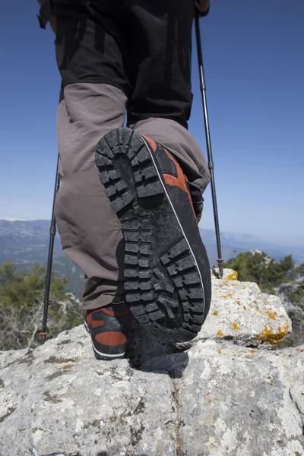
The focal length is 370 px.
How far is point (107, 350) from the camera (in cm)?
64.5
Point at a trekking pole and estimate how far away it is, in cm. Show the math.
Position in the image: (208, 147)
Endpoints: (197, 11), (222, 277)
Size in pixels = √((222 - 197)² + (277 - 11)²) = 267 px
True size ≈ 76.7 cm
Depth = focal length · true size / size in pixels = 370 · 76.7 / 267 = 106.3 cm
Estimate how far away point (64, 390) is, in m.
0.560
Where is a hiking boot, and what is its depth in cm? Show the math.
Position in the image: (156, 235)
Endpoints: (126, 128), (185, 340)
Size in pixels = √((185 - 126)² + (340 - 128)²) = 220 px
True size ≈ 32.1 cm
Depth = focal length · true size / size in pixels = 370 · 32.1 / 220 = 54.0 cm
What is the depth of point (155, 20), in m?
0.654
